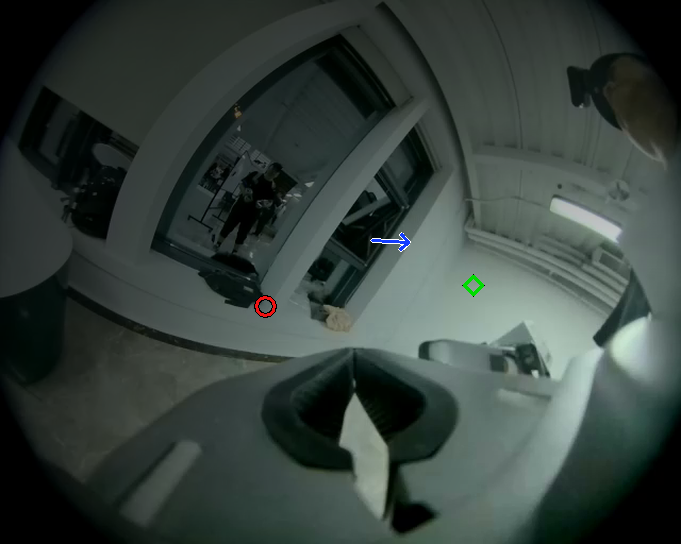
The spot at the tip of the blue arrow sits 1.42 m from the camera.
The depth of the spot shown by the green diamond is 2.05 m.
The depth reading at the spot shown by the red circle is 0.92 m.
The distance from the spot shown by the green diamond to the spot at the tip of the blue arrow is 1.58 m.
